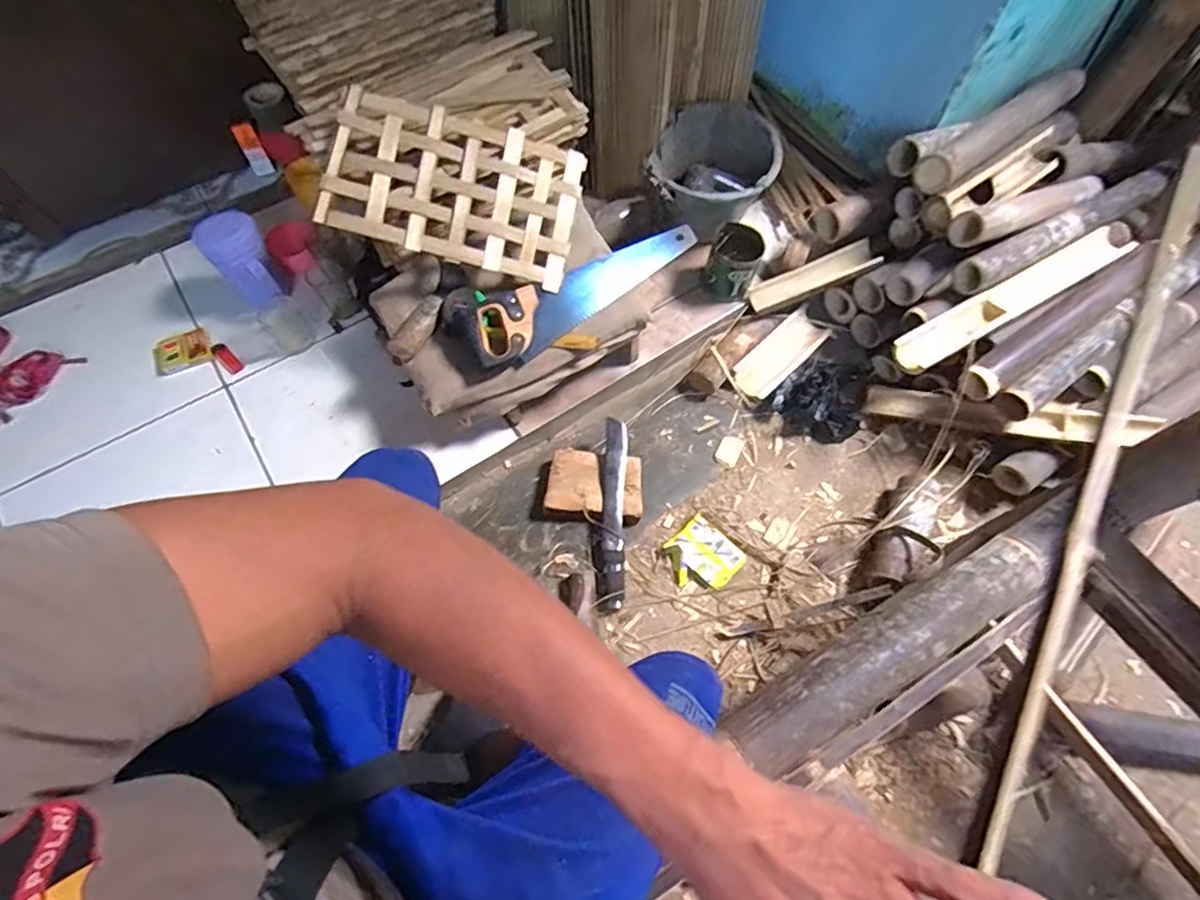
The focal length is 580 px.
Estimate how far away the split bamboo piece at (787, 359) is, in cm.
113.8
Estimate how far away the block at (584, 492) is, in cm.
102.8
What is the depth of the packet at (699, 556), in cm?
99.4
